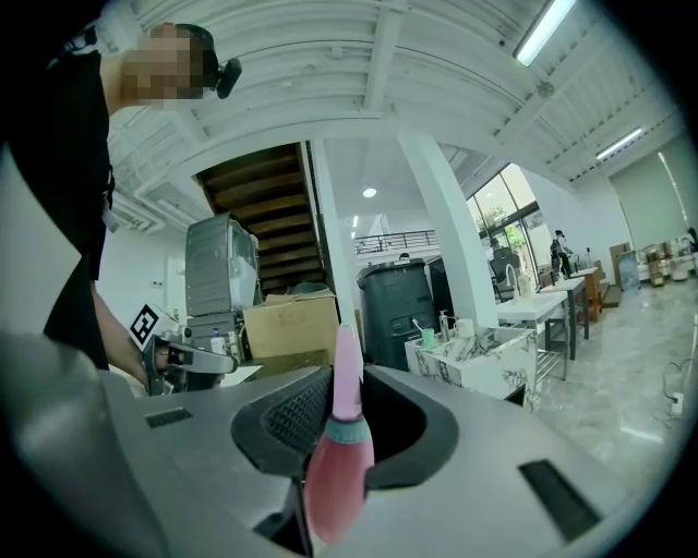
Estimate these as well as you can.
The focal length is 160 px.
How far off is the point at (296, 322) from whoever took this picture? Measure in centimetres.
Depth: 83 cm.
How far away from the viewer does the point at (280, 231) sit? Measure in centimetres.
Estimated at 217 cm.
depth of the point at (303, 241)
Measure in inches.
Maybe 90 in.
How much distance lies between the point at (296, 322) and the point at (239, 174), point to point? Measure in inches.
The distance is about 72 in.
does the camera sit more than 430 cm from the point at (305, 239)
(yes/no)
no
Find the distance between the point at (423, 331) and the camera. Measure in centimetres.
I'd estimate 80 cm.
